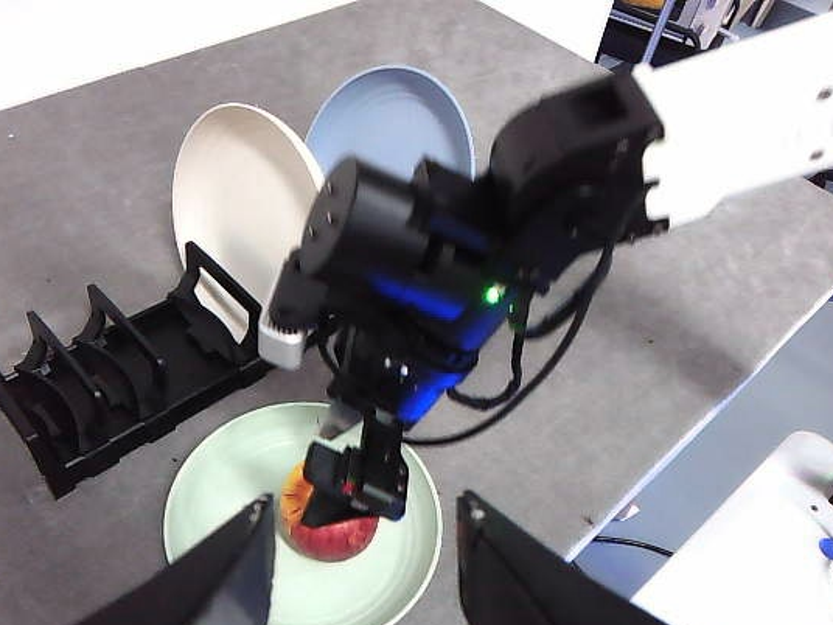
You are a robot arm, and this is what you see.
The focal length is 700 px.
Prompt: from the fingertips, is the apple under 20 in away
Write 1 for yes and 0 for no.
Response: 1

